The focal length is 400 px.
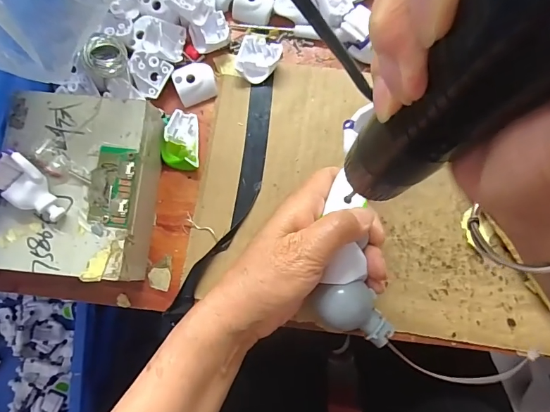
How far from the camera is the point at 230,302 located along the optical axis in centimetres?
23.3

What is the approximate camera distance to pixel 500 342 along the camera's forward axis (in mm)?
286

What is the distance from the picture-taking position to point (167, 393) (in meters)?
0.225

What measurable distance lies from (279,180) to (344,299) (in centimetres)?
10.1

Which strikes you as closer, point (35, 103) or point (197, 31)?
point (35, 103)

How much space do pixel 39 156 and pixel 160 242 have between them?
0.101 metres

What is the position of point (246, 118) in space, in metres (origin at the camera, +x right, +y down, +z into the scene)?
(-0.022, -0.068, 0.309)

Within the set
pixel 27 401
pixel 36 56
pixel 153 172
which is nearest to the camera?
pixel 36 56

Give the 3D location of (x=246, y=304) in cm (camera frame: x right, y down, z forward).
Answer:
(-1.7, 5.7, 23.1)

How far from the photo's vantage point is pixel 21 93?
0.263m

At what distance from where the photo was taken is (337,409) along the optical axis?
0.428 m

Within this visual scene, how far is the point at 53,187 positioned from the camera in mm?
253

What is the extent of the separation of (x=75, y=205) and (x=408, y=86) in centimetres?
22.1

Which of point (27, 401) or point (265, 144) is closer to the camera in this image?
point (265, 144)

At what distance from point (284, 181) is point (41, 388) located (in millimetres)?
491

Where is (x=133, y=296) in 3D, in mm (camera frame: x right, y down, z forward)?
(-106, 68, 295)

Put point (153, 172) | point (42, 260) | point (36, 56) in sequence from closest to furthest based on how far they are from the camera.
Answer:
point (36, 56) → point (42, 260) → point (153, 172)

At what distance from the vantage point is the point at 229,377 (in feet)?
0.823

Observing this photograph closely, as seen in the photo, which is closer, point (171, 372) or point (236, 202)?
point (171, 372)

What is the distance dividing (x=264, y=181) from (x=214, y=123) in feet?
0.203

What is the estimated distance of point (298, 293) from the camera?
0.770 ft

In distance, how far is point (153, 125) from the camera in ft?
0.915

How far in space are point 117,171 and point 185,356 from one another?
12.4 centimetres
